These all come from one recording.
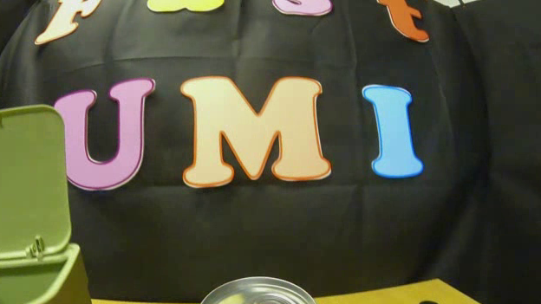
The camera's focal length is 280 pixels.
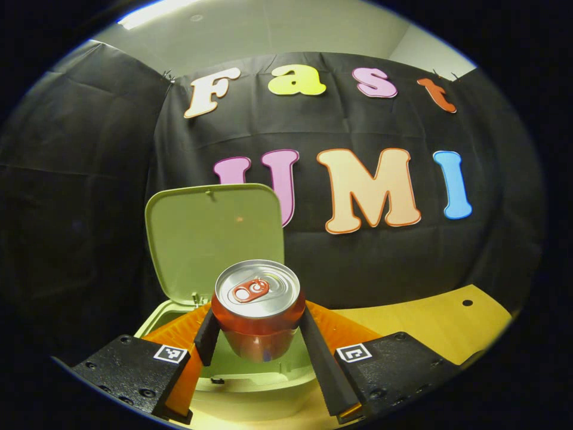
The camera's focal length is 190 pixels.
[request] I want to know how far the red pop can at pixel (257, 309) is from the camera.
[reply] The red pop can at pixel (257, 309) lies at roughly 9.5 centimetres from the camera.
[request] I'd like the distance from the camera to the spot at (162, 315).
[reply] The spot at (162, 315) appears at a camera distance of 19.3 centimetres.
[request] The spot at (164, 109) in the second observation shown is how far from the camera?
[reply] Relative to the camera, the spot at (164, 109) in the second observation shown sits at a depth of 64.4 centimetres.
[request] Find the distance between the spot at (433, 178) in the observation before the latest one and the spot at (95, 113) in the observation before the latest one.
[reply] Measured in 3D, the distance from the spot at (433, 178) in the observation before the latest one to the spot at (95, 113) in the observation before the latest one is 89.9 centimetres.
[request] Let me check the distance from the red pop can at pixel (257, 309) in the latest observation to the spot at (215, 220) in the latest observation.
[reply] Measured in 3D, the distance from the red pop can at pixel (257, 309) in the latest observation to the spot at (215, 220) in the latest observation is 17.8 centimetres.
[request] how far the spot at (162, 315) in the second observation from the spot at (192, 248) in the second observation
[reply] Measured in 3D, the distance from the spot at (162, 315) in the second observation to the spot at (192, 248) in the second observation is 12.9 centimetres.
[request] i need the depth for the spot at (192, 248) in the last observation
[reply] From where the picture was taken, the spot at (192, 248) in the last observation is about 23.8 centimetres away.
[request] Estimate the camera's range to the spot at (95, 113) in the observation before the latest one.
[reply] The depth of the spot at (95, 113) in the observation before the latest one is 60.3 centimetres.
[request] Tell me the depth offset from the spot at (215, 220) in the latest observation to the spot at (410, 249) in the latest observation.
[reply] From the viewpoint, the spot at (410, 249) in the latest observation is farther than the spot at (215, 220) in the latest observation by approximately 32.1 centimetres.
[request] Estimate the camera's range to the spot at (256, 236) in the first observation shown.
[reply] The camera sees the spot at (256, 236) in the first observation shown at a depth of 63.2 centimetres.
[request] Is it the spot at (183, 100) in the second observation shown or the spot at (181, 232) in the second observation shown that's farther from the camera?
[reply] Between the spot at (183, 100) in the second observation shown and the spot at (181, 232) in the second observation shown, the object deeper in the scene is the spot at (183, 100) in the second observation shown.
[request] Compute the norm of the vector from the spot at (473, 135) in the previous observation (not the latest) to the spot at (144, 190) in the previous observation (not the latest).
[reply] The estimated distance from the spot at (144, 190) in the previous observation (not the latest) to the spot at (473, 135) in the previous observation (not the latest) is 90.9 centimetres.
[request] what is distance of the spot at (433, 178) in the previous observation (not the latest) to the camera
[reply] The depth of the spot at (433, 178) in the previous observation (not the latest) is 66.4 centimetres.
